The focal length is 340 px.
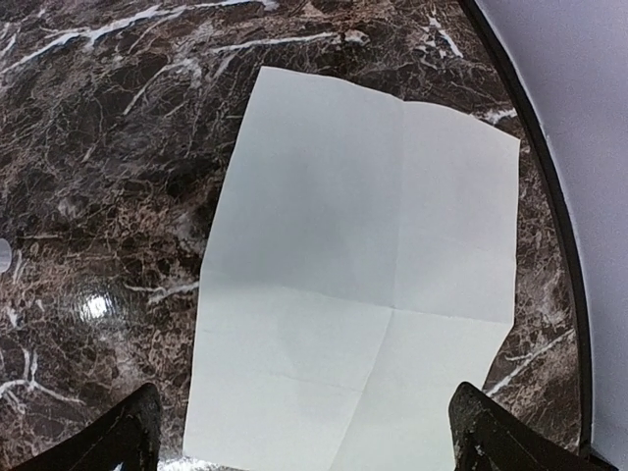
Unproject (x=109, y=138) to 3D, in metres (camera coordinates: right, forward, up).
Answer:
(-0.122, 0.179, 0.061)

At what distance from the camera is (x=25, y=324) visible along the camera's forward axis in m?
0.167

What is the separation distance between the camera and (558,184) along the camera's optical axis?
0.207m

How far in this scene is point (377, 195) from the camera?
189 millimetres

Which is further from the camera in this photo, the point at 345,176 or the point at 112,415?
the point at 345,176

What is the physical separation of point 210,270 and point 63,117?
149 mm

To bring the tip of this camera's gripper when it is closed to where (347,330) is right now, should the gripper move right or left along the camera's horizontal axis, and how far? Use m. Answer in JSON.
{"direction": "right", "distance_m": 0.024}

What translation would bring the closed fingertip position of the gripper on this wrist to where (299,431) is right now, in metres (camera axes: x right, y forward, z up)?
(-0.003, 0.085, -0.065)

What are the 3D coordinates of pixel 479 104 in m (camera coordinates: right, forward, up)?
(0.122, 0.202, 0.092)

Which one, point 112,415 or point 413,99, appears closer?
point 112,415

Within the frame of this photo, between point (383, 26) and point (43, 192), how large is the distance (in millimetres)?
256

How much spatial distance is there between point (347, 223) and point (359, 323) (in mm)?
57

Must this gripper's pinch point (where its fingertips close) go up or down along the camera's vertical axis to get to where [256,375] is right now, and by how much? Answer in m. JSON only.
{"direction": "down", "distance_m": 0.027}

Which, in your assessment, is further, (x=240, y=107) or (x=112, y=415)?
(x=240, y=107)

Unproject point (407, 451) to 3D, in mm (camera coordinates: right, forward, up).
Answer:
(68, 183, -142)

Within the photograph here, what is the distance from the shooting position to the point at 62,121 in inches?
6.96

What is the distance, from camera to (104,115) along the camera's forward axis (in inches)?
7.08

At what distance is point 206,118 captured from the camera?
0.185 m

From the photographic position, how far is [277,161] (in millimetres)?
186

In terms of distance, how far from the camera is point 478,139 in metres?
0.199

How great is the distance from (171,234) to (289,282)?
0.237 ft

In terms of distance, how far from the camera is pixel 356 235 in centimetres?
18.7

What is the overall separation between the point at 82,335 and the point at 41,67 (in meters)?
0.198

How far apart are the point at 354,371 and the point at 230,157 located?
0.143 metres

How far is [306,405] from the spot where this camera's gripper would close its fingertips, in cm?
9.8
